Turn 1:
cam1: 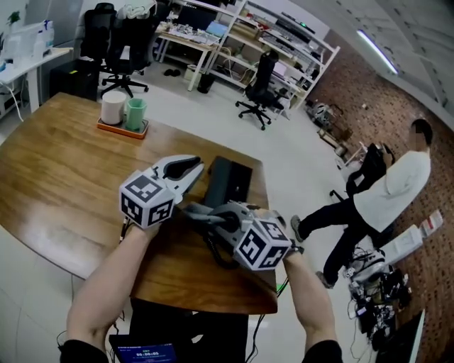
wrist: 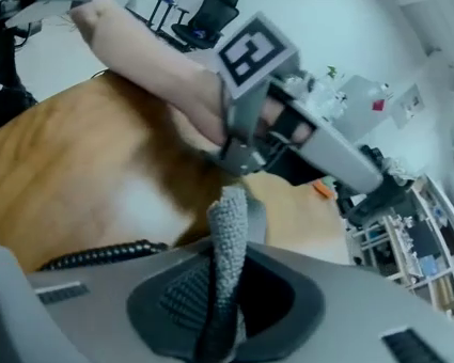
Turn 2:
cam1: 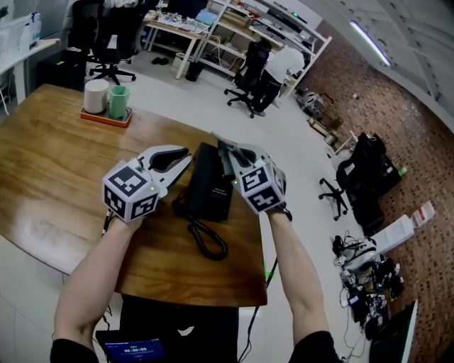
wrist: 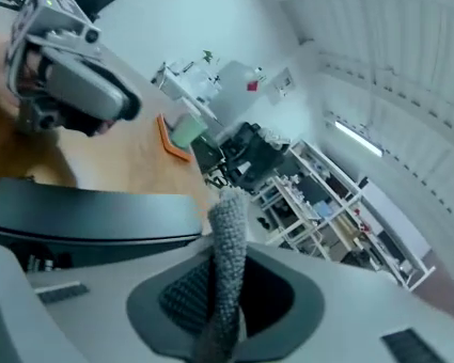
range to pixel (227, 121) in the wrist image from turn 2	233.8 centimeters
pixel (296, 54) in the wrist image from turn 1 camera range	8.4 centimeters
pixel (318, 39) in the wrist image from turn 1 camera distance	138.3 centimeters
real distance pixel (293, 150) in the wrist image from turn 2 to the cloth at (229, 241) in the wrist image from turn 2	355.1 centimeters
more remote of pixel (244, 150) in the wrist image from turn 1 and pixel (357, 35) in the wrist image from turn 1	Pixel (357, 35) in the wrist image from turn 1
